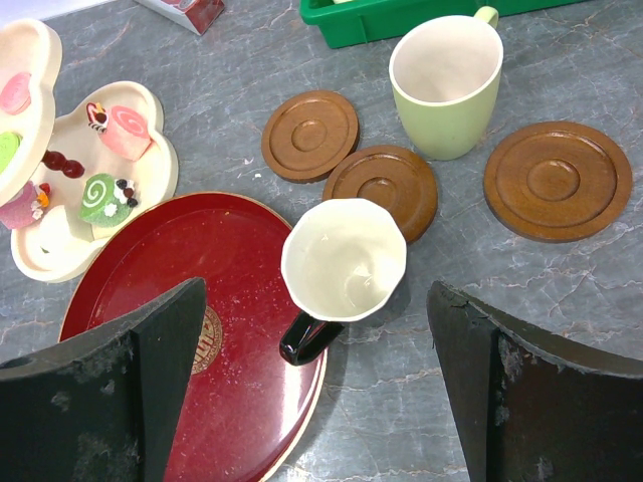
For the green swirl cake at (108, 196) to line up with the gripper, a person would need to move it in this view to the right.
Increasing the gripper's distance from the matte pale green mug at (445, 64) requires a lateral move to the left.
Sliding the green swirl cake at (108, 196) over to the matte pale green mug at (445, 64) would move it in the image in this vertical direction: up.
